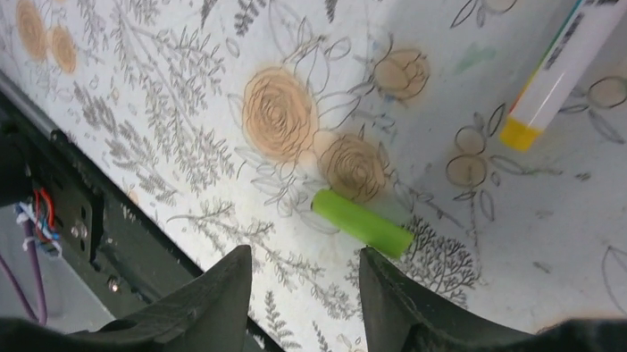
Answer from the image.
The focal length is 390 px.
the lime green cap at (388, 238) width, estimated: 1 centimeter.
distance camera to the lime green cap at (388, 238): 14 centimeters.
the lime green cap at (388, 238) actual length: 4 centimeters.
